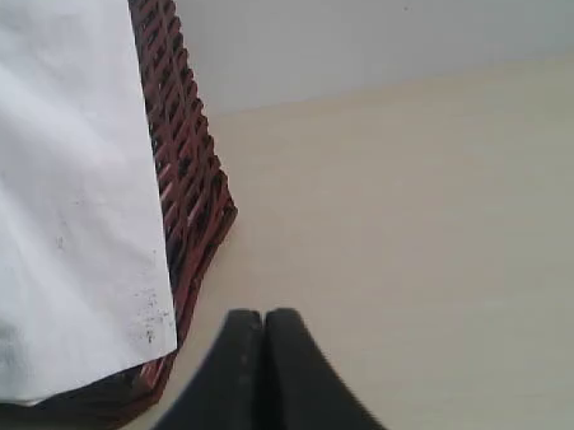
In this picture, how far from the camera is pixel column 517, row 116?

0.563 m

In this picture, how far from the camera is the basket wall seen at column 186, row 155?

0.430 m

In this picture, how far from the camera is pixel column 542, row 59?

0.656 m

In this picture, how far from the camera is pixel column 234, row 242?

0.472 m

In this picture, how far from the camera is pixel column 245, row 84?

0.686 m

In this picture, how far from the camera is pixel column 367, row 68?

0.675 m

